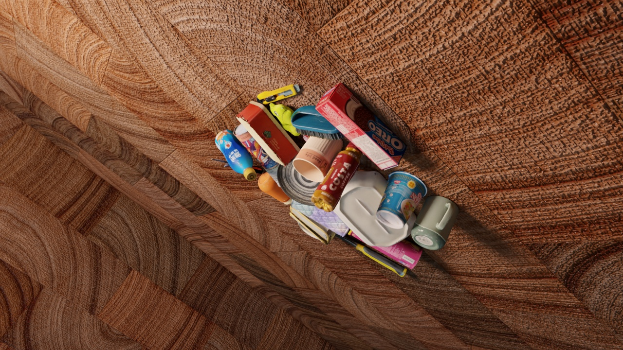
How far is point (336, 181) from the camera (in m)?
0.982
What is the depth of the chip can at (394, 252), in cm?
130.4
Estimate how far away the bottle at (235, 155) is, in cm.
124.1
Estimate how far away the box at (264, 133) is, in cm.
112.6
